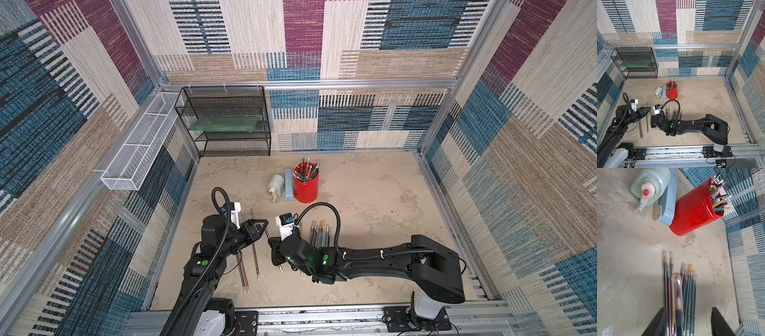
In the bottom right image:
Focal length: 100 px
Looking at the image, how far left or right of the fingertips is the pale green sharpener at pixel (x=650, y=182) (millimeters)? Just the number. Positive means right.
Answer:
-80
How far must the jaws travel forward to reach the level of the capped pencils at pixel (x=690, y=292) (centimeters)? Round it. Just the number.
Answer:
19
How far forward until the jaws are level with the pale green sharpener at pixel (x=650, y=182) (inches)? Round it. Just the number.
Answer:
7
